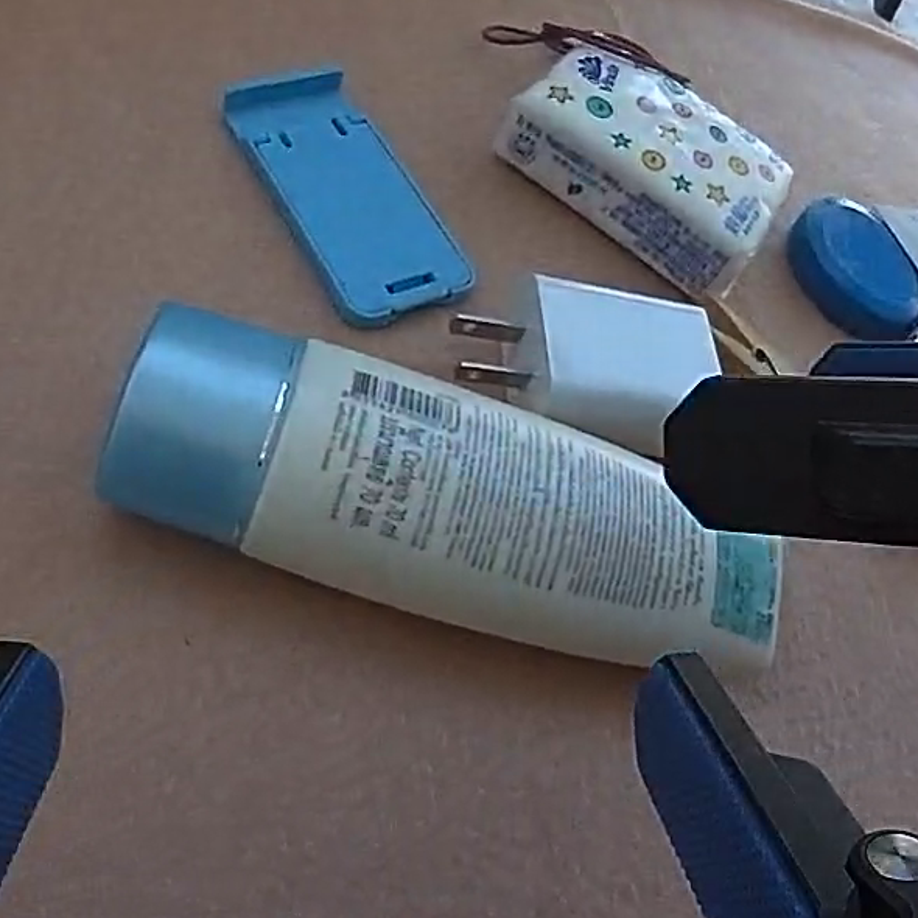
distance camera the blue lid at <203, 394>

Approx. 16.9 cm

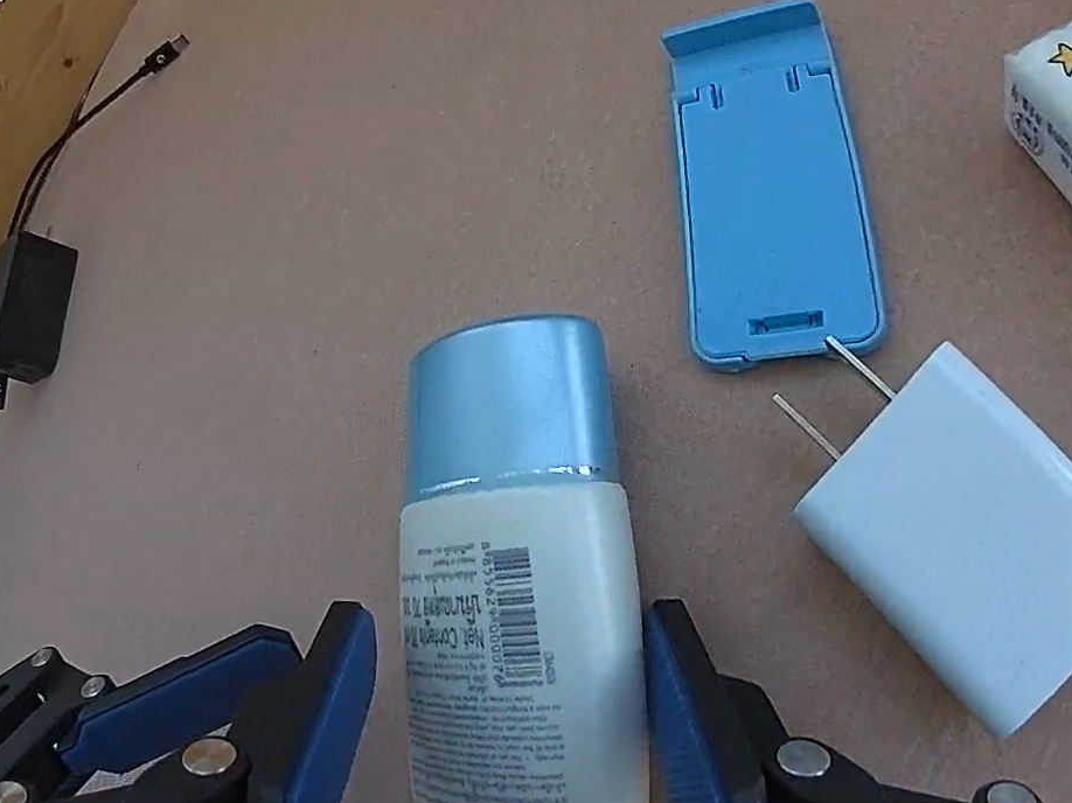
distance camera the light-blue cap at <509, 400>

Approx. 11.6 cm

